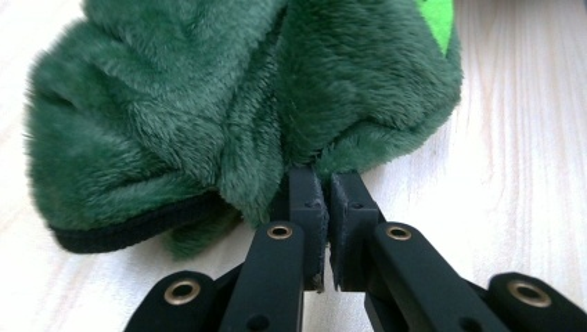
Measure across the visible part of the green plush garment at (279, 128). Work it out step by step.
True span ≈ 12.1 cm
Endpoints: (28, 128), (436, 128)
Span in the image = 436 − 28 = 408 px
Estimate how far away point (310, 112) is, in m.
0.092
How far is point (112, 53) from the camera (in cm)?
10.1
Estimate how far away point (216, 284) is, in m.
0.061
